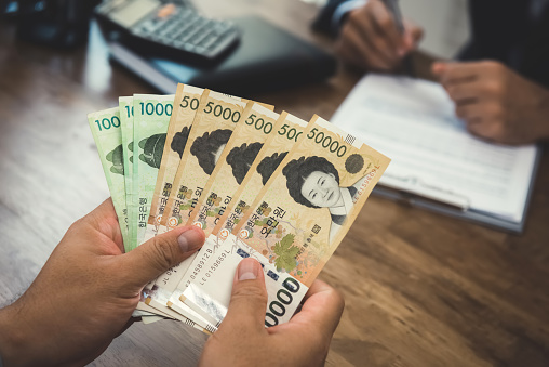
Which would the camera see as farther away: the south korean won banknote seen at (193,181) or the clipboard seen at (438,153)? It's the clipboard.
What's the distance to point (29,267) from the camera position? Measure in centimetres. I'd estimate 56.5 centimetres.
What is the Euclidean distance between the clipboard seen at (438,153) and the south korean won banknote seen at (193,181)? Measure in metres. Estimated: 0.283 metres.
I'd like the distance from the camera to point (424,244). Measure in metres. Somewhere near 0.656 metres.
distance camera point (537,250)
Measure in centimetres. 67.1 centimetres, roughly.
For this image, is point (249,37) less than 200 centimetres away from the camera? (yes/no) yes
